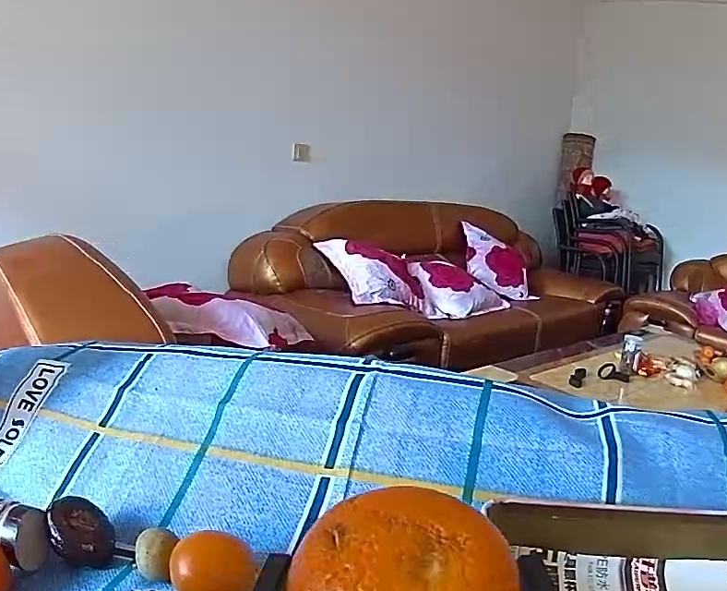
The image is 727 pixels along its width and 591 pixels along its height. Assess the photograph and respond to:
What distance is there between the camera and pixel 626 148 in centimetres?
397.8

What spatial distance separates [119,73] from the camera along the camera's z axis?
6.900 feet

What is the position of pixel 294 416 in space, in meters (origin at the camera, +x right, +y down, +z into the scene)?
(-0.041, 0.071, 0.331)

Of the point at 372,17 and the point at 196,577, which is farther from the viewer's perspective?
the point at 372,17

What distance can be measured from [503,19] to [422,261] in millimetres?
2140

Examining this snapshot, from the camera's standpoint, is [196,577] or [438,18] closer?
[196,577]

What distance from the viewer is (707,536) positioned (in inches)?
8.90

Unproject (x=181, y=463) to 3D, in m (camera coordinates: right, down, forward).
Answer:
(-0.108, 0.094, 0.310)

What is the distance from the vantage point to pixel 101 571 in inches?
9.31

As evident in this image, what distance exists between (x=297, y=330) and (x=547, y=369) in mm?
767

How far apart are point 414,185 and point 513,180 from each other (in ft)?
3.161

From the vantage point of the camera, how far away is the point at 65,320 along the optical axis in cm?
100.6

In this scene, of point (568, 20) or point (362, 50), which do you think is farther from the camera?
point (568, 20)

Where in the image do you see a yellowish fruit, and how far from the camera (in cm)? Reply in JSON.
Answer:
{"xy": [158, 553], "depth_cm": 23.0}

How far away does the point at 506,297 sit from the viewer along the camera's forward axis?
2.852 m

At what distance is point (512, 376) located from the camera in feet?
5.102

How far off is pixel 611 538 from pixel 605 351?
5.740ft

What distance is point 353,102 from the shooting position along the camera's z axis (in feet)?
9.572
